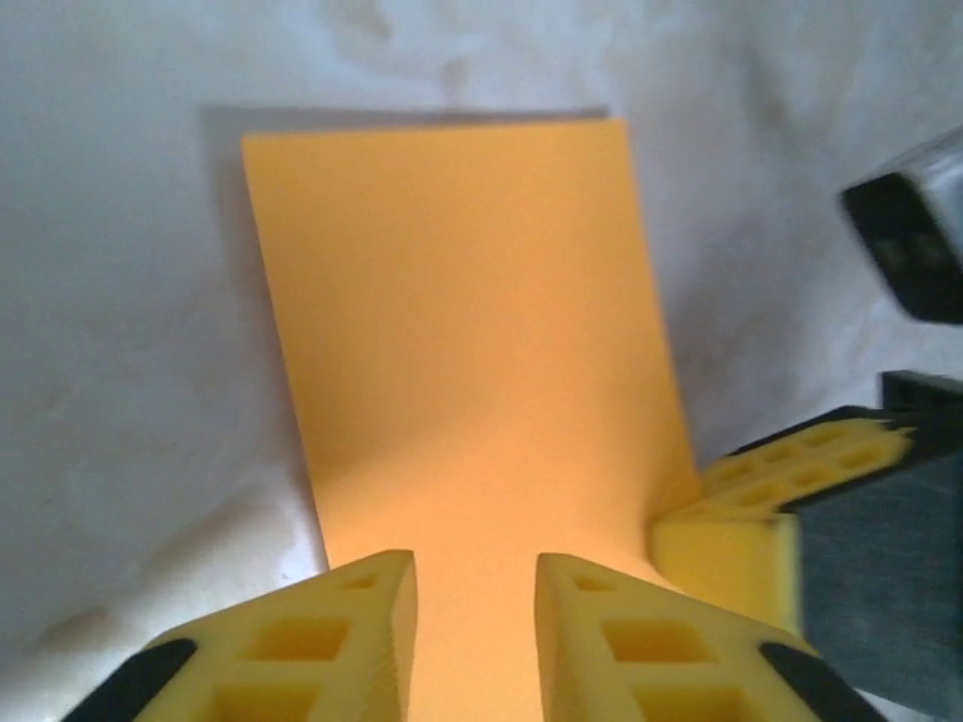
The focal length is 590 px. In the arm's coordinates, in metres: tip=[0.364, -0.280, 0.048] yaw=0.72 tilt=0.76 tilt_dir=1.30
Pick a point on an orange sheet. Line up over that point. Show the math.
Orange sheet: pixel (459, 274)
Spot straight below the gripper: (373, 525)
Error right in the image ≈ 0.020 m
Error up in the image ≈ 0.052 m
Image right, in the arm's axes = (cos(yaw), sin(yaw)) = (cos(0.72), sin(0.72)) = (0.752, 0.659)
Image up, in the arm's axes = (-sin(yaw), cos(yaw)) = (-0.659, 0.752)
Move = error right · image right + error up · image up = 0.020 · (0.752, 0.659) + 0.052 · (-0.659, 0.752) = (-0.019, 0.052) m
Target = tip + move = (0.364, -0.280) + (-0.019, 0.052) = (0.345, -0.228) m
Length of the move = √((-0.019)² + 0.052²) = 0.055 m
Already lined up (within 0.02 m)? 0.055 ≥ 0.02, so no
